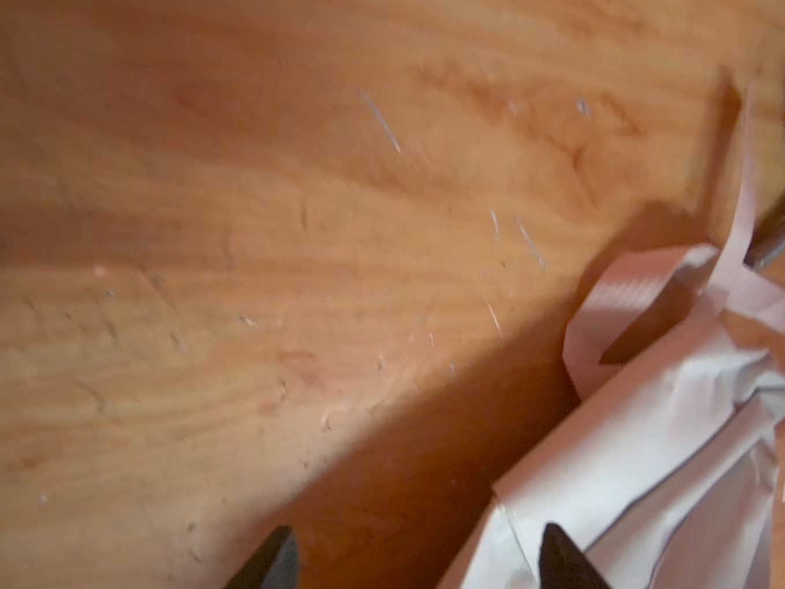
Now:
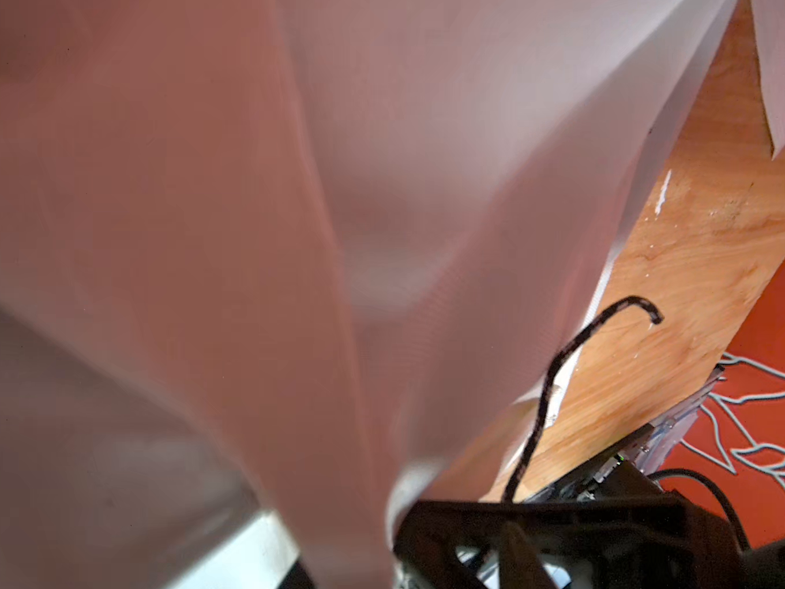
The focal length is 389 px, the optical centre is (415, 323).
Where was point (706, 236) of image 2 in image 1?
out of view
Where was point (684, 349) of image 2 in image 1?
out of view
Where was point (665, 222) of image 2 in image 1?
out of view
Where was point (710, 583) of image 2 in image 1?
moved
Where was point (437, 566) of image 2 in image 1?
moved
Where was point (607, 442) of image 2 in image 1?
out of view
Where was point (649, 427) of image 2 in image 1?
out of view
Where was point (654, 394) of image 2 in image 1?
out of view
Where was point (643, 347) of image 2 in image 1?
out of view
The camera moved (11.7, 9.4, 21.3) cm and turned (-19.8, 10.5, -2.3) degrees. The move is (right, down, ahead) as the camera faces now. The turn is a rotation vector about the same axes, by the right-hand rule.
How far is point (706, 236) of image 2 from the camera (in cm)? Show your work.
In image 1: out of view, so can't triangulate
Estimated depth ≈ 31.7 cm
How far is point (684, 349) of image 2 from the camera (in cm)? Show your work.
In image 1: out of view, so can't triangulate
Estimated depth ≈ 44.7 cm
